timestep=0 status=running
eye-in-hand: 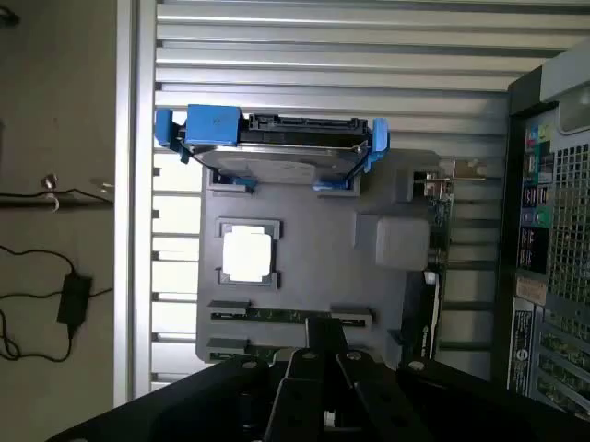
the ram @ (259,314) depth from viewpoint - 339 millimeters.
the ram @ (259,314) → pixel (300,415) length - 268 millimeters.
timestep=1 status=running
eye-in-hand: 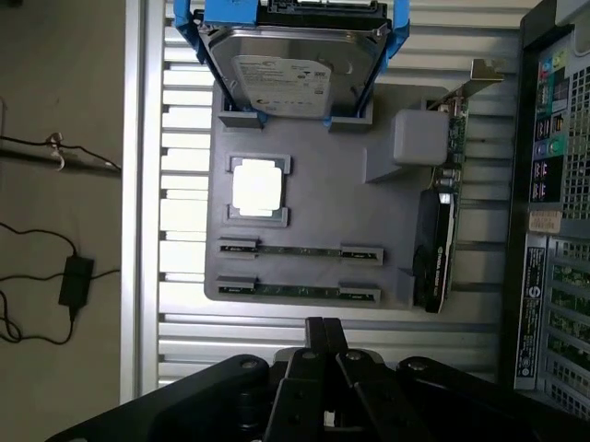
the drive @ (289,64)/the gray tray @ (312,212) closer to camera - The drive.
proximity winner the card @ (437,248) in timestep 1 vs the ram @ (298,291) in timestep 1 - The card.
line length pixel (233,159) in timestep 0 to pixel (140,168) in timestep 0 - 168 millimeters.
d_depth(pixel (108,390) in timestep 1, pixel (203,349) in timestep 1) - 860 millimeters.
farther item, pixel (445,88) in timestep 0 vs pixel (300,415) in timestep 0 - Pixel (445,88) in timestep 0.
